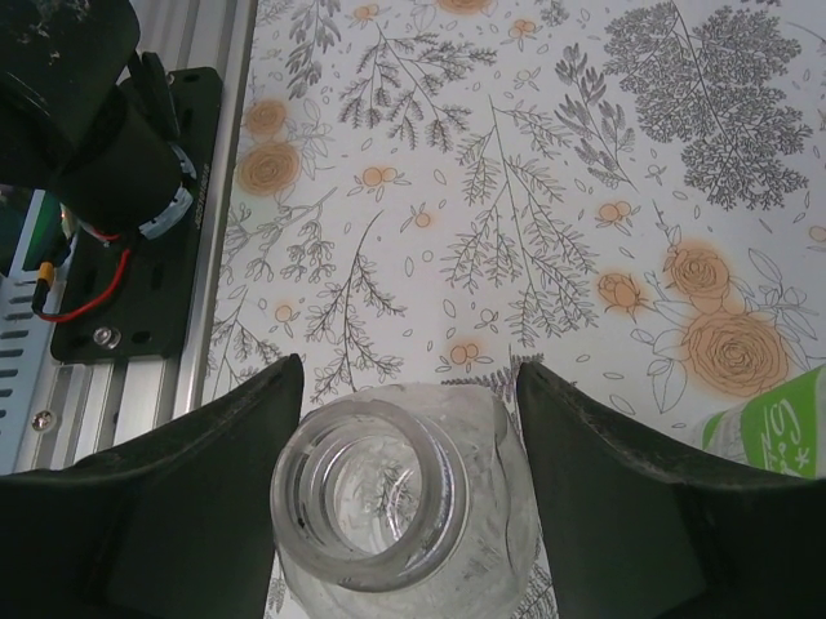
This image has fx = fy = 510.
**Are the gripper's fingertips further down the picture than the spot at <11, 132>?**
yes

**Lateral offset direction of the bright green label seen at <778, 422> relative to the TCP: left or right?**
right

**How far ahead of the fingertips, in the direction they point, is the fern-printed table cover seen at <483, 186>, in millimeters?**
150mm

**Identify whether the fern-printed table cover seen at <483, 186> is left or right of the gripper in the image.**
right

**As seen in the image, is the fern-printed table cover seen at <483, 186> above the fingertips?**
yes

